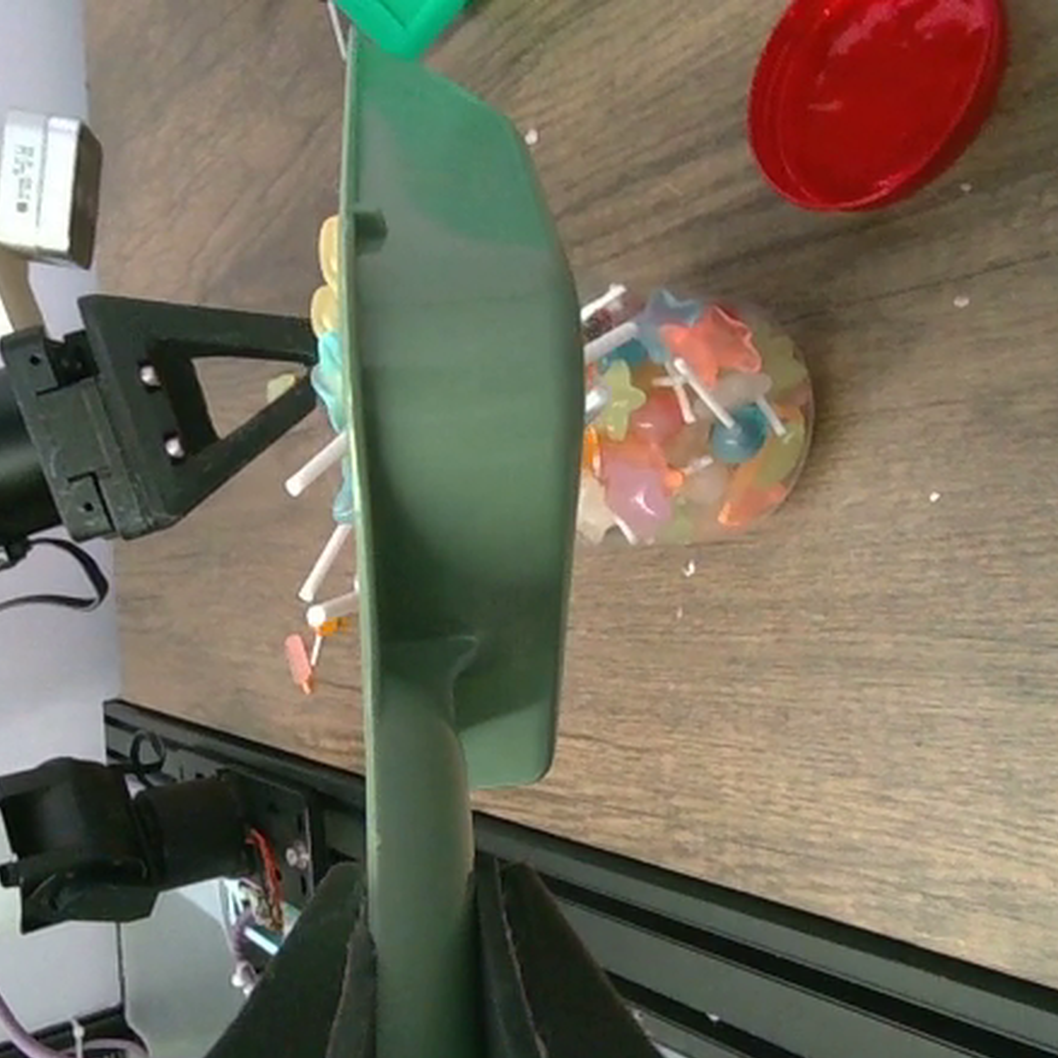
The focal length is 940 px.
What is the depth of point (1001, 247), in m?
0.227
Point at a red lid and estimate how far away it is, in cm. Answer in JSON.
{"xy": [871, 90], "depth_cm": 24.7}
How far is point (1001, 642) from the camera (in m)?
0.232
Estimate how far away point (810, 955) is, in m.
0.281
